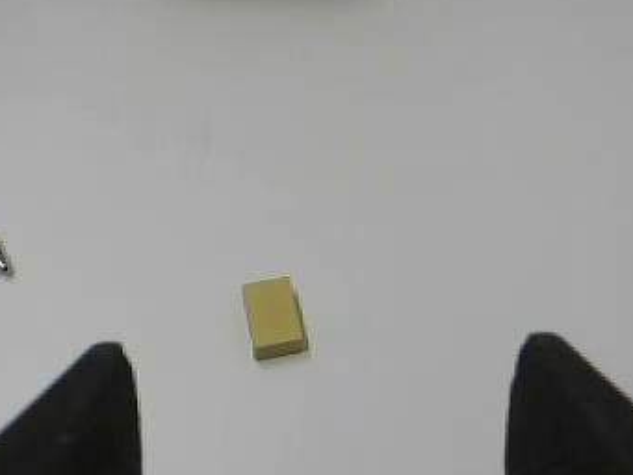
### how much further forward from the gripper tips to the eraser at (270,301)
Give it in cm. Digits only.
23.3

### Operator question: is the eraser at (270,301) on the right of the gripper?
no

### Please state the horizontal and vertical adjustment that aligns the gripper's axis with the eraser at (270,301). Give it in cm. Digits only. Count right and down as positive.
-2.1, 11.5

